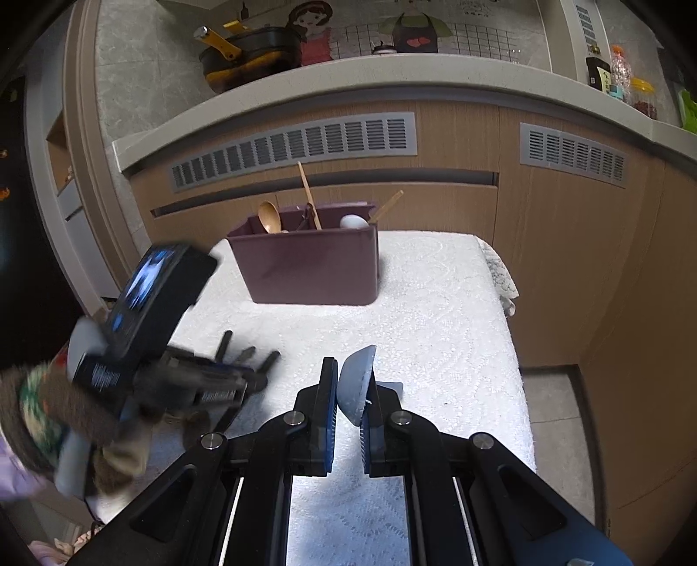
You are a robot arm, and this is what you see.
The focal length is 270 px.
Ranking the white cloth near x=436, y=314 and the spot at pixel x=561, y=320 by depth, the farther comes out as the spot at pixel x=561, y=320.
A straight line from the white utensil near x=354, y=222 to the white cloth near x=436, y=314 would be 144 mm long.
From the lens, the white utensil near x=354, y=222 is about 272 mm away.
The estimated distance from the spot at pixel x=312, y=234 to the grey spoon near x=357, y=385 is 223 mm.
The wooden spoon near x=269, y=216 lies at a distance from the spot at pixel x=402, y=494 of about 357 mm.
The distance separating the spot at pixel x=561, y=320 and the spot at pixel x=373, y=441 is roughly 724 mm.
